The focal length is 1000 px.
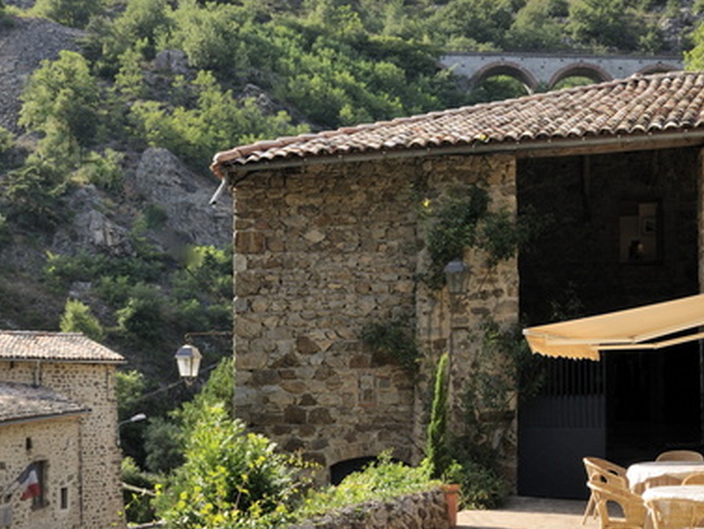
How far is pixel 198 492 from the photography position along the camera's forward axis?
25.9ft

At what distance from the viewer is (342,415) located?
13.1 meters

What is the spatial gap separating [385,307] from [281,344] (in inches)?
58.1

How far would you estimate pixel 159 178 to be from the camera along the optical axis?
173 feet

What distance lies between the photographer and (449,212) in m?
12.8

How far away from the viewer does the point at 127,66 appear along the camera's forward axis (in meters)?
62.4

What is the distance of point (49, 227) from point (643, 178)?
37.5m

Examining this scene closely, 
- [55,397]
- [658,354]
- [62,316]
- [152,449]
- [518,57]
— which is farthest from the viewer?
[518,57]

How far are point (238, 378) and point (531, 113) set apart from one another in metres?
5.24

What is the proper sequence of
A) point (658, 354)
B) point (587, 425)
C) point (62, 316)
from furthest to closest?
point (62, 316), point (658, 354), point (587, 425)

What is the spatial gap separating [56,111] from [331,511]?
51654 millimetres

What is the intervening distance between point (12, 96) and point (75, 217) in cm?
1503

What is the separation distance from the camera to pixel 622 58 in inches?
2529

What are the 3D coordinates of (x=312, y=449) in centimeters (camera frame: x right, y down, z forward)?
(-51, 242, 1311)

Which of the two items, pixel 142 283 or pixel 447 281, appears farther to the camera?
pixel 142 283

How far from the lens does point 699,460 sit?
32.1 ft

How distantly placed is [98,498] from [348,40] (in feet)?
169

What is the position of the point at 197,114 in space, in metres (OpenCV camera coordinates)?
(-8.38, -8.12, 57.66)

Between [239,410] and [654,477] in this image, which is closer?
[654,477]

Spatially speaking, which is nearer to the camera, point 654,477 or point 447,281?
point 654,477

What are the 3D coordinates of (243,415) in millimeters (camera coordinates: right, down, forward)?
(-1410, 1998, 13335)

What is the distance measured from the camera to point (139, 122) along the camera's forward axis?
57.8 meters

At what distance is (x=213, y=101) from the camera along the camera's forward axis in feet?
190
